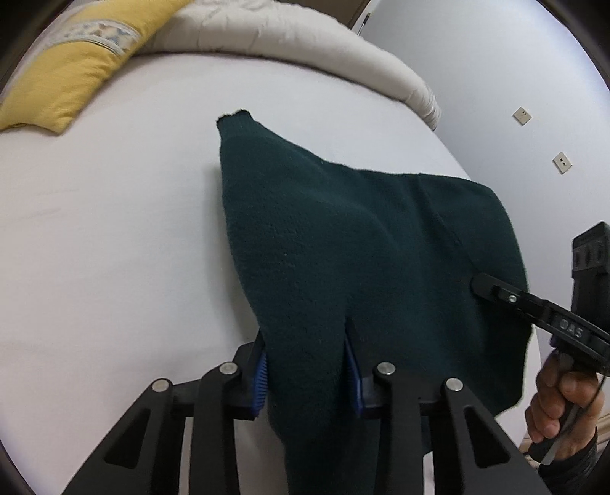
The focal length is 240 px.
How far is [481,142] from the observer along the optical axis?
2.920 ft

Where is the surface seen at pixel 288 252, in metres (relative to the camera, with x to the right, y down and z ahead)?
(-0.009, -0.006, 0.120)

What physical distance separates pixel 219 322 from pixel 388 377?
4.58 inches

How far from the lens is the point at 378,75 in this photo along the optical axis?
0.468 meters

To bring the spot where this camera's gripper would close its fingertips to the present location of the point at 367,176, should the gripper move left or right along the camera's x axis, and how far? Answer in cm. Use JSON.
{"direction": "right", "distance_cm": 5.7}

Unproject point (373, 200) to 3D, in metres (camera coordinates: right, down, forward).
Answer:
(0.057, -0.053, 0.186)

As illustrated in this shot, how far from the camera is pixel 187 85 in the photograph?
0.849 feet

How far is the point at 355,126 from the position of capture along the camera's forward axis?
34.6 centimetres

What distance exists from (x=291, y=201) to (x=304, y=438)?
5.04 inches

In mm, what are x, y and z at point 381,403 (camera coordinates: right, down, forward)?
(25, 45, 63)

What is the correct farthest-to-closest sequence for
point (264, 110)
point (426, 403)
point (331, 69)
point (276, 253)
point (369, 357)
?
point (331, 69)
point (264, 110)
point (276, 253)
point (369, 357)
point (426, 403)

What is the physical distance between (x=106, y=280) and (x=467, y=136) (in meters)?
1.551

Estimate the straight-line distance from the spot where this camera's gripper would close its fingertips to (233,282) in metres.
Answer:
0.065

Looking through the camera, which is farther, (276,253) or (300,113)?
(300,113)

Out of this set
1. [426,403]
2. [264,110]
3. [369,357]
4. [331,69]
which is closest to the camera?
[426,403]

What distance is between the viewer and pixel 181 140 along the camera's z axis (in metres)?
0.205

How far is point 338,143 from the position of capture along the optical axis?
299mm

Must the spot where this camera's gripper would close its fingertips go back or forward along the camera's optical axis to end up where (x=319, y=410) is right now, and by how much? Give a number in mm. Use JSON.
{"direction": "back", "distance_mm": 39}

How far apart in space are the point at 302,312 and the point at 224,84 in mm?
390

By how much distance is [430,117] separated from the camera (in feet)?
1.960

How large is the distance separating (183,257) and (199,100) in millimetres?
251

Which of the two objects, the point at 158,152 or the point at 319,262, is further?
the point at 158,152

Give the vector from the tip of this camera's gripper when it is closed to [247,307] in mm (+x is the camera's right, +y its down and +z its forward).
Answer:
(-41, -4, 29)

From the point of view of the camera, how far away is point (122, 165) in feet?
0.542

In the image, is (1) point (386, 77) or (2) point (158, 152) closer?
(2) point (158, 152)

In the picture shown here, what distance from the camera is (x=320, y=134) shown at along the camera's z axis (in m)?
0.294

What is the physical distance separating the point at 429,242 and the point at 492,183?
3.977 feet
